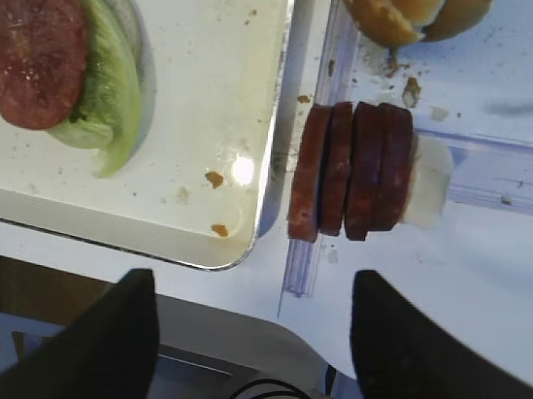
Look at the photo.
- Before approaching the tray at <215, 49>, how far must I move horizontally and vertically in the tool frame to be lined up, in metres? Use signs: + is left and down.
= [+0.021, -0.043]
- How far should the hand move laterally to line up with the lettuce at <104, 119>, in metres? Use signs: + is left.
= +0.082
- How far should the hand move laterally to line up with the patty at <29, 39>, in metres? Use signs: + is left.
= +0.115
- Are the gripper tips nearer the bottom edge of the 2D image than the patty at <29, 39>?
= yes
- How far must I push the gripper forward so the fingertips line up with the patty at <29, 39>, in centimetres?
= 15.6
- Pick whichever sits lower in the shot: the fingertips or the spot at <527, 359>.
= the spot at <527, 359>
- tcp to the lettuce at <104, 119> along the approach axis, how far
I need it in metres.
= 0.158
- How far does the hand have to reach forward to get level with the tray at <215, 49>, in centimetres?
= 17.1
